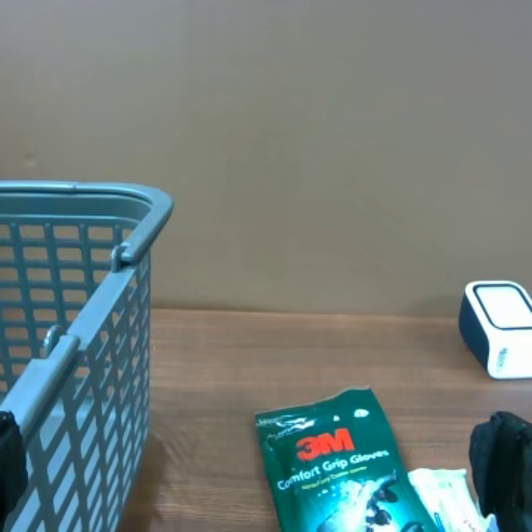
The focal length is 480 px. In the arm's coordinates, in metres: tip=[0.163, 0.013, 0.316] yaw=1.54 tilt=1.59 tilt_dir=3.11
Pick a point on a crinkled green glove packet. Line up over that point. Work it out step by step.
Crinkled green glove packet: pixel (337, 479)
Spot straight below the gripper: below the picture
Gap right in the picture ≈ 0.079 m
Gap up in the picture ≈ 0.248 m
Picture right, in the arm's axes = (cos(yaw), sin(yaw)) = (cos(1.54), sin(1.54)) = (0.031, 1.000)
Picture up, in the arm's axes = (-sin(yaw), cos(yaw)) = (-1.000, 0.031)
Move = gap right × picture right + gap up × picture up = 0.079 × (0.031, 1.000) + 0.248 × (-1.000, 0.031) = (-0.246, 0.087) m
Goal = tip + move = (0.163, 0.013) + (-0.246, 0.087) = (-0.083, 0.100) m
Distance to move = √((-0.246)² + 0.087²) = 0.261 m
Lined up to begin with (within 0.02 m)? 0.261 ≥ 0.02, so no
